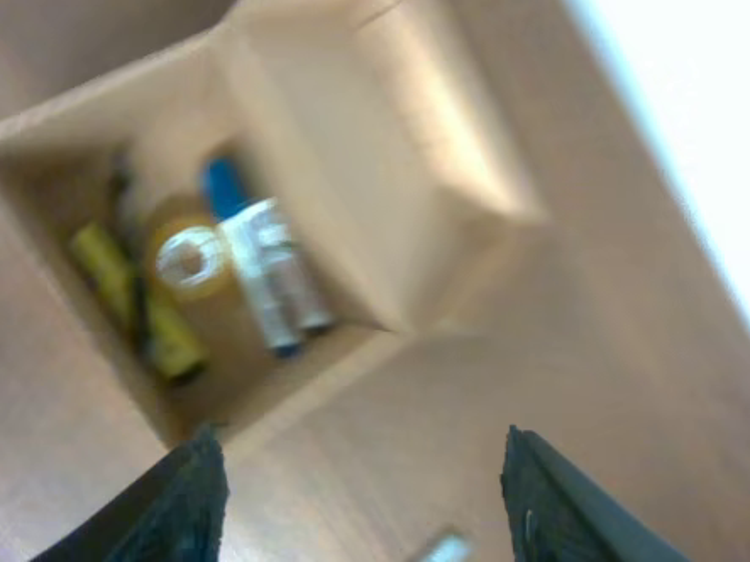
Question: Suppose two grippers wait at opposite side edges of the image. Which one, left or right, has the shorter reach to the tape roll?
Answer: left

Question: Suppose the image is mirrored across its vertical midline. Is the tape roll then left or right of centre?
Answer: right

